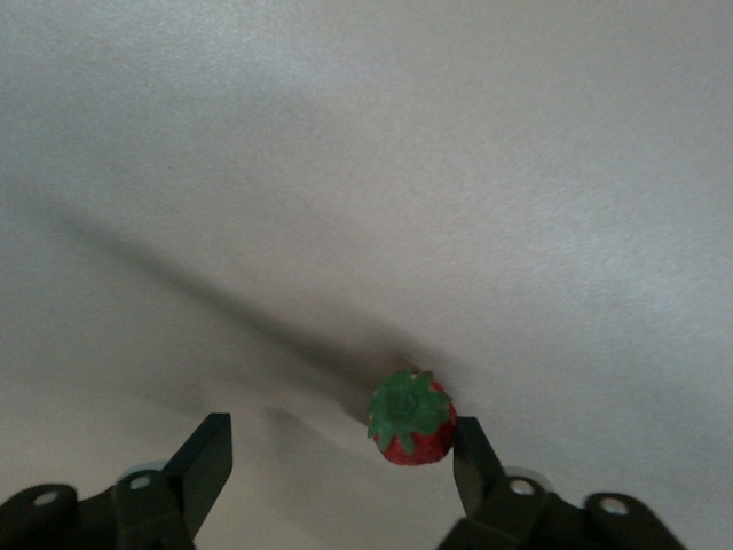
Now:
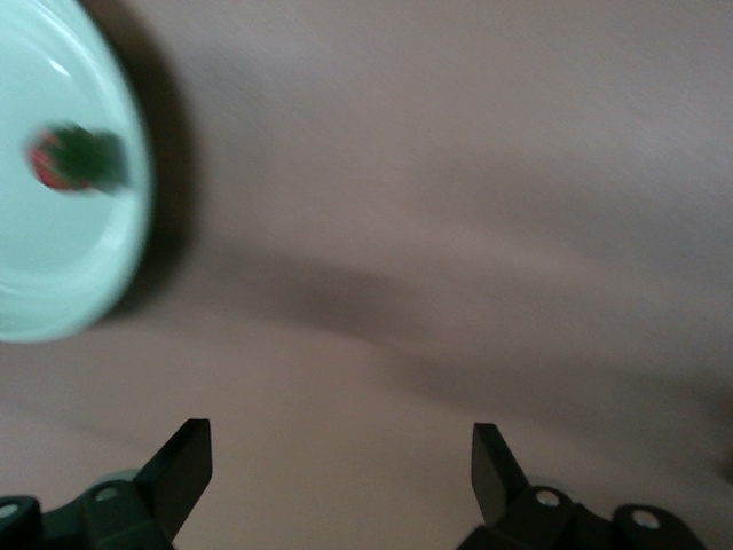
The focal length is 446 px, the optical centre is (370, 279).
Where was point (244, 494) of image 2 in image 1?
out of view
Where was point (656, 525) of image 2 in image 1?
on the gripper
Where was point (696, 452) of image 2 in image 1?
[380, 360]
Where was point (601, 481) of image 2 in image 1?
[253, 389]
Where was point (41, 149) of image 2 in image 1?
out of view
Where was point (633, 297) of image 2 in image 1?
[321, 89]
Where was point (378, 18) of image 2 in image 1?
out of view
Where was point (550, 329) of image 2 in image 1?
[203, 114]
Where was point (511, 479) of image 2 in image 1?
on the gripper
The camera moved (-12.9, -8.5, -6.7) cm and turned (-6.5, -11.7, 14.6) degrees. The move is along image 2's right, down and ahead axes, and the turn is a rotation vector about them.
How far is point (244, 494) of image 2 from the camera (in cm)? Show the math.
Match in image 1: out of view, so can't triangulate
Depth: about 28.5 cm
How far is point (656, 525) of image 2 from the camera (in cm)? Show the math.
Match in image 1: it moves with the camera, so can't triangulate
Depth: about 9.3 cm
